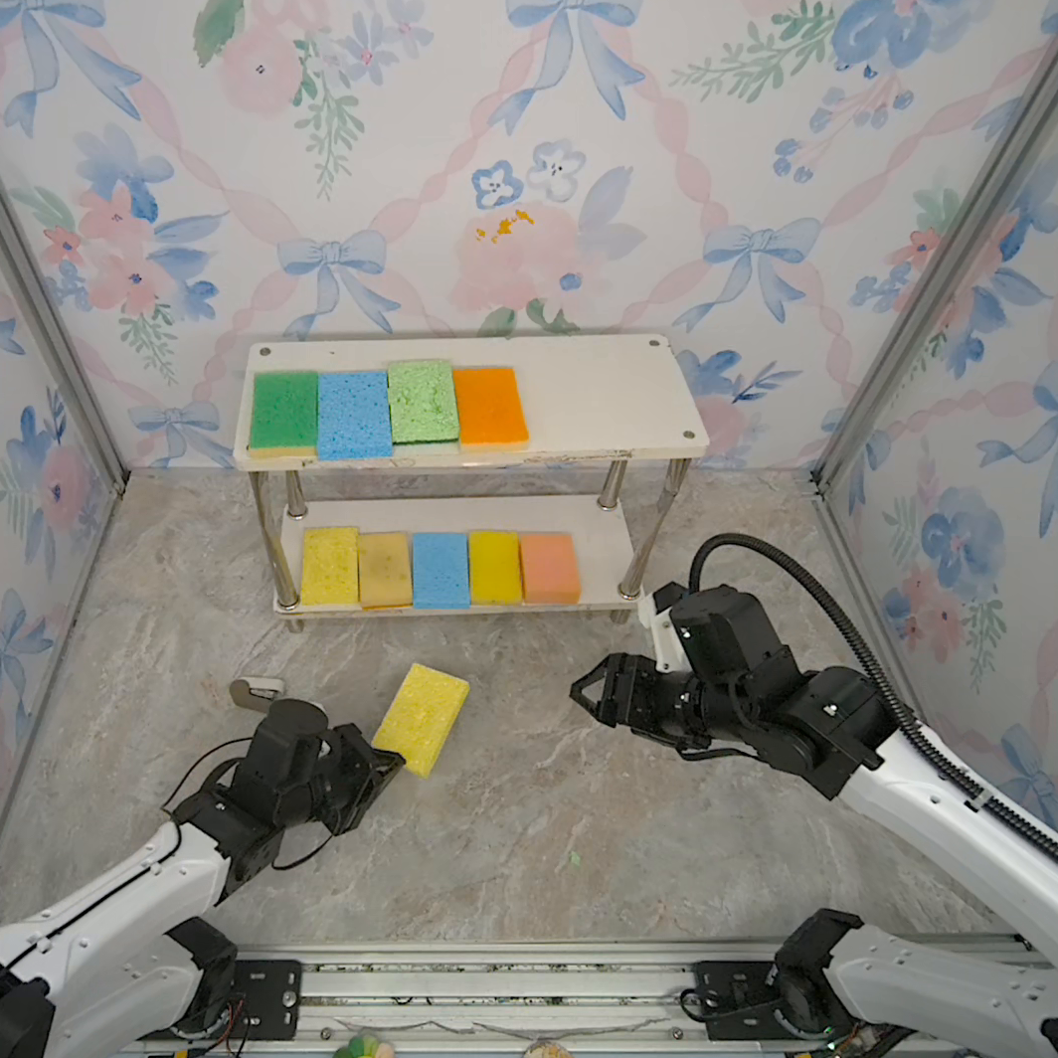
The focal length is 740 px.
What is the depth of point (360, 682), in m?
0.993
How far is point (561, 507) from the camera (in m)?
1.101
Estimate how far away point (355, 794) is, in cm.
75.3
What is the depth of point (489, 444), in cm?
76.3
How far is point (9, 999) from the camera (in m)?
0.425
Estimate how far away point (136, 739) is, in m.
0.943
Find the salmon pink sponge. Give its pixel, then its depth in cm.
(550, 563), 101.2 cm
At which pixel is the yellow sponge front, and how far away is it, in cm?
(495, 574), 100.1 cm
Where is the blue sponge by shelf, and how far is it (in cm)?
(355, 415), 78.2 cm
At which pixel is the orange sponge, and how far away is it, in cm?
(491, 416), 77.8 cm
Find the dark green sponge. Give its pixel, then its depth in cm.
(283, 416), 77.0 cm
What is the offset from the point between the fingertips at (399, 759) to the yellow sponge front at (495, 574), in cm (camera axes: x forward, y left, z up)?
15.2, -12.4, 20.7
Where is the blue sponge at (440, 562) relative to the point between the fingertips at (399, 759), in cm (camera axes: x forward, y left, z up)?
17.0, -5.0, 22.2
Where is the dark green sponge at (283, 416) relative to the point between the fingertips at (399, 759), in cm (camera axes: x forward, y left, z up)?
-7.9, 11.6, 37.8
